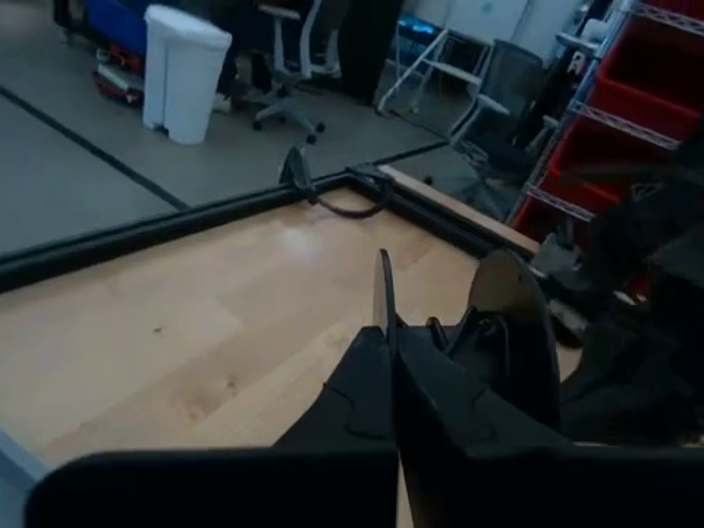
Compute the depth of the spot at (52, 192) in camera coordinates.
about 1.95 m

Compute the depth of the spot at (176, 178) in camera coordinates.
about 2.40 m

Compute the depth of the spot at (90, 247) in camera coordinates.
about 0.39 m

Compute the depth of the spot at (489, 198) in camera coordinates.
about 3.31 m

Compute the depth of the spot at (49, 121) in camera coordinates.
about 2.51 m

